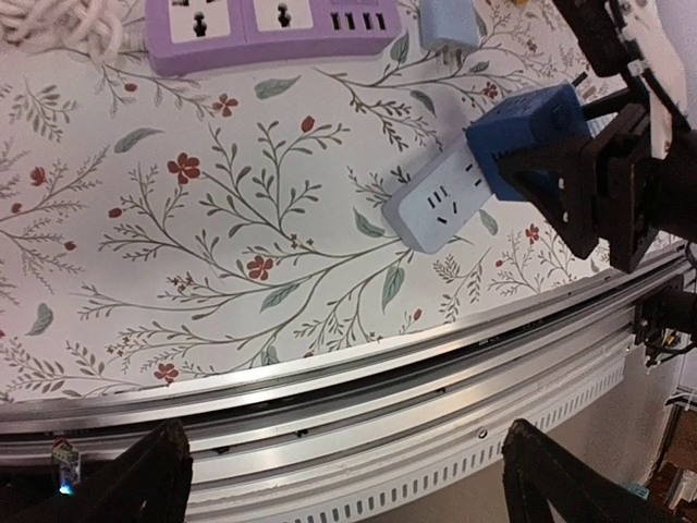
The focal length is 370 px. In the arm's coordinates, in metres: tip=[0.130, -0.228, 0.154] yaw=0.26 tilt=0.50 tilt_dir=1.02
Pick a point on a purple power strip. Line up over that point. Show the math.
Purple power strip: at (187, 43)
Where the gripper would land: (261, 316)
Offset right in the picture ≈ -0.047 m
Offset up in the picture ≈ 0.162 m
Picture right, in the arm's axes = (cos(yaw), sin(yaw)) = (cos(0.26), sin(0.26)) = (0.966, 0.257)
Picture up, in the arm's axes = (-sin(yaw), cos(yaw)) = (-0.257, 0.966)
Move = offset right × picture right + offset up × picture up = -0.047 × (0.966, 0.257) + 0.162 × (-0.257, 0.966) = (-0.087, 0.144) m
New position = tip + move = (0.130, -0.228) + (-0.087, 0.144) = (0.043, -0.084) m
Length of the move = √((-0.087)² + 0.144²) = 0.168 m
Lined up before the move (within 0.02 m)? 0.168 ≥ 0.02, so no
